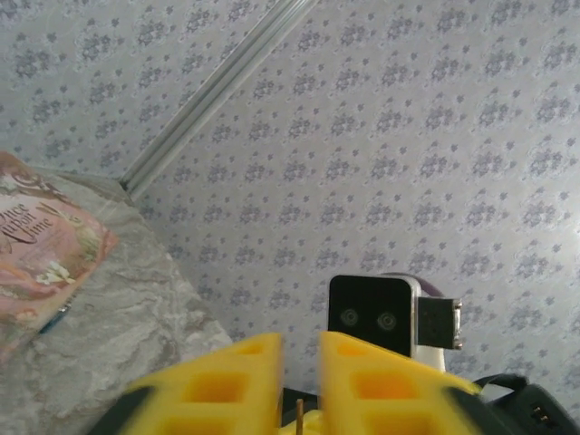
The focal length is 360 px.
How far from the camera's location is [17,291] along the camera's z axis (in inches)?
12.80

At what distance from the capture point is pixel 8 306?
0.308 m

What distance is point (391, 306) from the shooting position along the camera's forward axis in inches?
6.40

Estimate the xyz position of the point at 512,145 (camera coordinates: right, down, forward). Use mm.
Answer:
(372, -124, 600)

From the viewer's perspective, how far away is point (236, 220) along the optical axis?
29.61 inches

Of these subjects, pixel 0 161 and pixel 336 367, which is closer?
pixel 336 367

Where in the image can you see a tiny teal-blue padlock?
[55,318]

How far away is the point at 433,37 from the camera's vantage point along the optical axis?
0.641 metres

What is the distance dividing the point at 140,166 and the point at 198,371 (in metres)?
0.808

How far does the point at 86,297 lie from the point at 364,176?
49.8cm

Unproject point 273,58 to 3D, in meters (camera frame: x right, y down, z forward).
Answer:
(-0.044, -0.330, 0.733)

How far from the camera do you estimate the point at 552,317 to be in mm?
581

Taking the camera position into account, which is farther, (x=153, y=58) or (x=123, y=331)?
(x=153, y=58)

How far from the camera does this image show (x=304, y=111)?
0.712m

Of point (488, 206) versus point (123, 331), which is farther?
point (488, 206)

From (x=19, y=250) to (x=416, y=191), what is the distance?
58.5cm

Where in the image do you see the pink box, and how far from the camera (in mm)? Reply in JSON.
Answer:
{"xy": [36, 253], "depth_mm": 369}

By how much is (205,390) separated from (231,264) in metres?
0.694

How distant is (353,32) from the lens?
0.684 m

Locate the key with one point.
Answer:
(299, 417)
